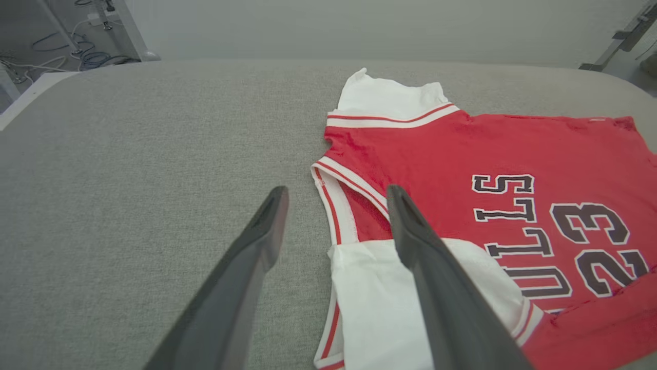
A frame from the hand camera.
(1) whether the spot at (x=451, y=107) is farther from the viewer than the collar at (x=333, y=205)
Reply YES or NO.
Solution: YES
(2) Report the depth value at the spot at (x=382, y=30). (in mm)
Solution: 577 mm
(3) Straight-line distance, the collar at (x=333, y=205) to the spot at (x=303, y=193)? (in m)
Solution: 0.030 m
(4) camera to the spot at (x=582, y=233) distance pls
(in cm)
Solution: 22.6 cm
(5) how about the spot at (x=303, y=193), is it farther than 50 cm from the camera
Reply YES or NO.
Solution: NO
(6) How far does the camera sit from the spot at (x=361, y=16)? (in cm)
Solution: 55.3 cm
